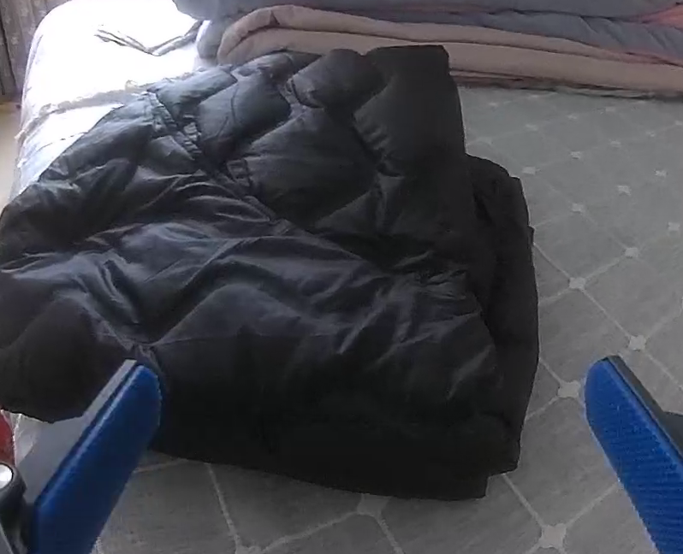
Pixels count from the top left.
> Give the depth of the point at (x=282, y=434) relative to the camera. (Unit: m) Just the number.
0.211
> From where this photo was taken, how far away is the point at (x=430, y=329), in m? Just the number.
0.220
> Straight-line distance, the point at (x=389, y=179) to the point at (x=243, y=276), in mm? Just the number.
105
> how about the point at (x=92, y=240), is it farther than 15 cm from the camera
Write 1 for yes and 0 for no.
1
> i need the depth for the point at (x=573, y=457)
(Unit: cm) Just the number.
26.9
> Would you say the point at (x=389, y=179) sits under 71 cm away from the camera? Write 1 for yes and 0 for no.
1
